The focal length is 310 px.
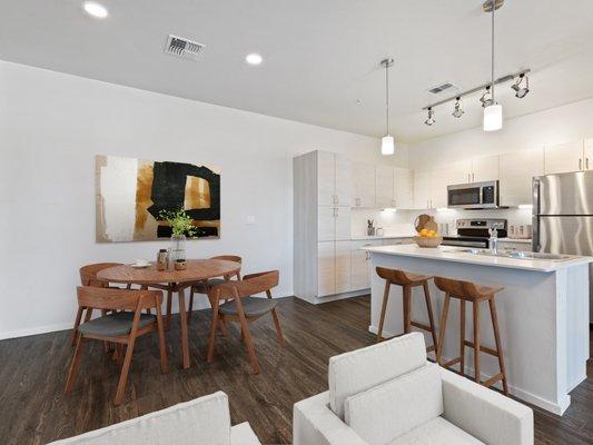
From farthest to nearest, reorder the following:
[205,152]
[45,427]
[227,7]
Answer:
[205,152], [227,7], [45,427]

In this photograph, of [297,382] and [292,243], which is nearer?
[297,382]

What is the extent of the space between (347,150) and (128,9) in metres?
3.92

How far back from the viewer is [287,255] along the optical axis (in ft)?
16.1

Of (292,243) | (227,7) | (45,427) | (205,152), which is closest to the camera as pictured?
(45,427)

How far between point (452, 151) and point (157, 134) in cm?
498

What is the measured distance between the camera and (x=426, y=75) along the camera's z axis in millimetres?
3394

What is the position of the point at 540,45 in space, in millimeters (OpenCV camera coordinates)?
(2215, -1612, 2772)

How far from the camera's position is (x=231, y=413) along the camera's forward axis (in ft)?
6.58

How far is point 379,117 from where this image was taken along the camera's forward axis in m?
4.78

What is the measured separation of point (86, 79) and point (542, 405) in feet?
17.0

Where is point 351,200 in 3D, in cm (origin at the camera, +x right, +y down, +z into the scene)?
(88, -35, 491)

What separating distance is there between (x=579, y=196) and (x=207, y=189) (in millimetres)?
4608

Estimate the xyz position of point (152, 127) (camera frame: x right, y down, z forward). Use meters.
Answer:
(-1.81, -1.20, 3.87)

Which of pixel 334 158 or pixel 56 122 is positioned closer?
pixel 56 122

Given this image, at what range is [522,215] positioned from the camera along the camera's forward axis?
4.74m

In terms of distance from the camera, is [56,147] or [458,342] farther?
[56,147]

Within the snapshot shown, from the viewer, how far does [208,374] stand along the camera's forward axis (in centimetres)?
250

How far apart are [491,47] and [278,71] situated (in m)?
2.06

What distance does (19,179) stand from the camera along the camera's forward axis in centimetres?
319

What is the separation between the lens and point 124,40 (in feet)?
9.09

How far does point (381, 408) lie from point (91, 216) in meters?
3.64

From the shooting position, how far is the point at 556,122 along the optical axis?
4283mm
